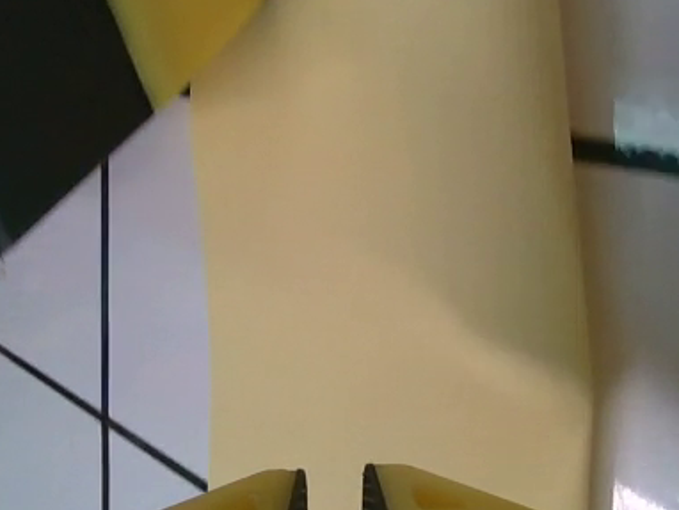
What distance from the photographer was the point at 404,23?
0.12 m

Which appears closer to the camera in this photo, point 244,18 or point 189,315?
point 244,18

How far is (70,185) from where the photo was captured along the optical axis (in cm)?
11.4

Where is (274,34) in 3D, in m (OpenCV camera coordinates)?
(-0.013, -0.045, 0.142)

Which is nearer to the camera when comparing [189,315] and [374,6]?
[374,6]

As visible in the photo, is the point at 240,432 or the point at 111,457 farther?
the point at 111,457

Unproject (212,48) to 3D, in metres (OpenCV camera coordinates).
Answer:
(-0.023, -0.037, 0.124)

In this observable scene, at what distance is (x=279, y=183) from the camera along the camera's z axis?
0.15m

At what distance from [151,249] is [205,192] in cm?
2.7

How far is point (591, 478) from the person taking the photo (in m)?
0.12

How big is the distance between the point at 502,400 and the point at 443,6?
0.07 m

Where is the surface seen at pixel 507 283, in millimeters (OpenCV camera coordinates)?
(28, 5, 119)

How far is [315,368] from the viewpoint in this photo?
0.492 ft

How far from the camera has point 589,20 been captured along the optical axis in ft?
0.34

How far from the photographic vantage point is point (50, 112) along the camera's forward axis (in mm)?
109

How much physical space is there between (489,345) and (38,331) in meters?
0.16

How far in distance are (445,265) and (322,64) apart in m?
0.05

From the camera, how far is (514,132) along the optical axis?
113mm

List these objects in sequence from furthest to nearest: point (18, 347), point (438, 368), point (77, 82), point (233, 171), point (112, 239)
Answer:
point (18, 347), point (112, 239), point (233, 171), point (438, 368), point (77, 82)

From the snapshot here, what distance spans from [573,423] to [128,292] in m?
0.12

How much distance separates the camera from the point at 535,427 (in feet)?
0.39

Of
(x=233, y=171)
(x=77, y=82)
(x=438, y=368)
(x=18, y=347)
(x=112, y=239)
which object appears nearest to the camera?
(x=77, y=82)

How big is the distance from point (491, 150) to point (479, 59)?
0.01 metres
